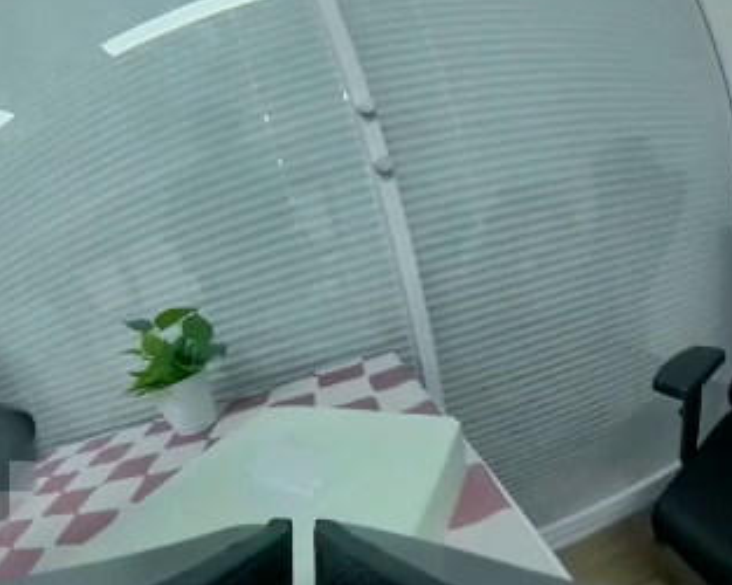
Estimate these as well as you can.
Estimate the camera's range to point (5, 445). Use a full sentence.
The z-distance from the camera to point (5, 445) is 5.0 in.
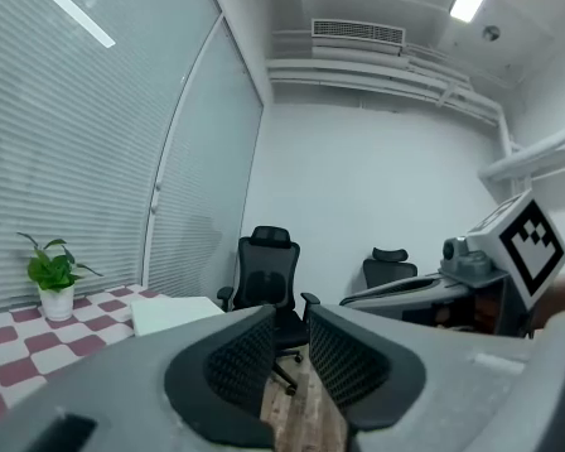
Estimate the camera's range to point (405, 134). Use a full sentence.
The z-distance from the camera to point (405, 134) is 79.9 in.
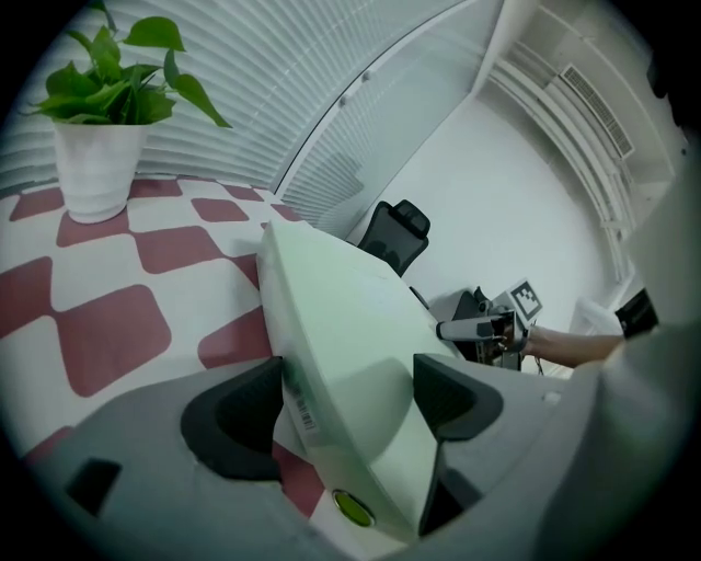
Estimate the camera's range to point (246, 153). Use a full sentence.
The z-distance from the camera to point (246, 153) is 11.8 in.
